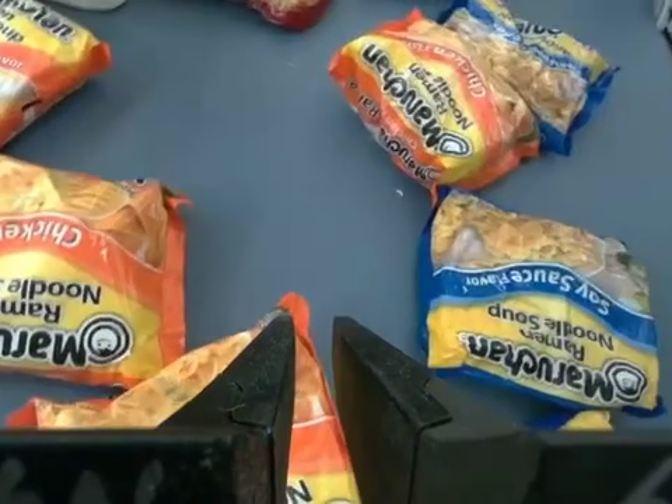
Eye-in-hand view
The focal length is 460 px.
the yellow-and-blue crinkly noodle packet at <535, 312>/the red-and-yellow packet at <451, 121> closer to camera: The yellow-and-blue crinkly noodle packet.
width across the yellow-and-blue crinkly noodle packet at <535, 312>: 0.124 meters.
